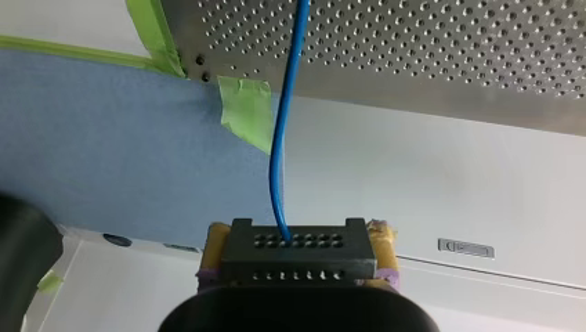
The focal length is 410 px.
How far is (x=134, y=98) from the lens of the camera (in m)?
0.638

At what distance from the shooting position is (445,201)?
952 mm

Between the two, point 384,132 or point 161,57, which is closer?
point 161,57

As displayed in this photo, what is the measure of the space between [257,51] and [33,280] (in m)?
0.858

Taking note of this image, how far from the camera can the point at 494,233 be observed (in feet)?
3.001

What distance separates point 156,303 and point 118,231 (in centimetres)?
25.2

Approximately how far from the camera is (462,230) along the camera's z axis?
92.0 centimetres

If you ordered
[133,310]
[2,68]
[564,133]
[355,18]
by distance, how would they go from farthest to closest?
1. [133,310]
2. [2,68]
3. [564,133]
4. [355,18]

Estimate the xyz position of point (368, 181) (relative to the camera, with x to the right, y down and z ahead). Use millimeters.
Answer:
(173, 10, 977)

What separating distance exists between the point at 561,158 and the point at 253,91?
2.728 feet

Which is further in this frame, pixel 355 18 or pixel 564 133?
pixel 564 133

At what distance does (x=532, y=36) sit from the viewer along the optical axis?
40.5cm

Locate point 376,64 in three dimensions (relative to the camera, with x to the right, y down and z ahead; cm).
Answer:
(9.3, -12.9, 47.5)

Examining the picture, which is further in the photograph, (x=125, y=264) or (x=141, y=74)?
(x=125, y=264)

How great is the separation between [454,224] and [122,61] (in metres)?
0.736

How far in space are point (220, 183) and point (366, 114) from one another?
0.473 m

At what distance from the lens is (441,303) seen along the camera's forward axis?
107.4 centimetres

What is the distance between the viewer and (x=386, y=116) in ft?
3.482

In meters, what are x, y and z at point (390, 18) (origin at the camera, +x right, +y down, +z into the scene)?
(0.096, -0.159, 0.419)

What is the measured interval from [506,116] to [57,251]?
3.403ft

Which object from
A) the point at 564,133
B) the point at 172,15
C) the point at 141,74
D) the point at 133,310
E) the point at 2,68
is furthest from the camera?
the point at 133,310

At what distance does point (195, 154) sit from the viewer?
0.716m

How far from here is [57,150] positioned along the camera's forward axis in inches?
30.25
